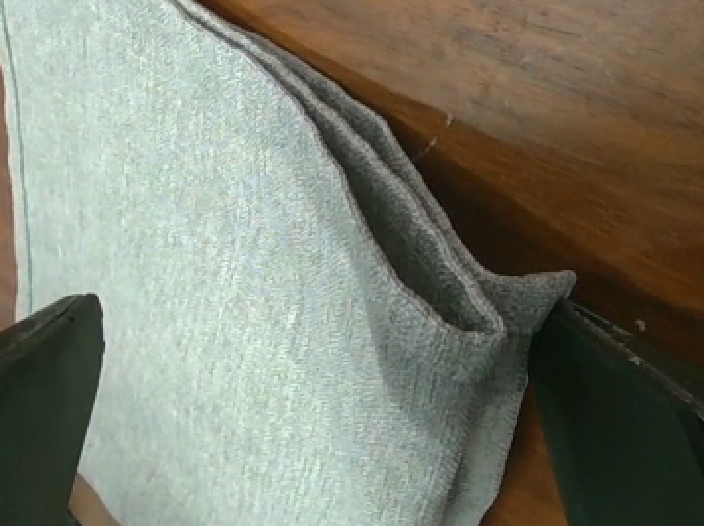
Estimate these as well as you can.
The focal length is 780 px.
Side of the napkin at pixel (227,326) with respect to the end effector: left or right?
left
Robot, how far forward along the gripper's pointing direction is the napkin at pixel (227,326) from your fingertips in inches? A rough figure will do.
approximately 2 in
